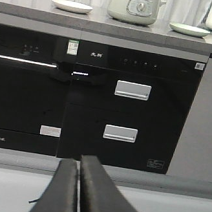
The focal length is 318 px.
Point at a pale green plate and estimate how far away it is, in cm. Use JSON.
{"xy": [188, 29], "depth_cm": 163.4}
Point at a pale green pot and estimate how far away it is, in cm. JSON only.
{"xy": [135, 8], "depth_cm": 143.4}
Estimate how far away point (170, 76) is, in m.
1.476
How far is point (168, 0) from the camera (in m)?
1.938
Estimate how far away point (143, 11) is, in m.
1.441
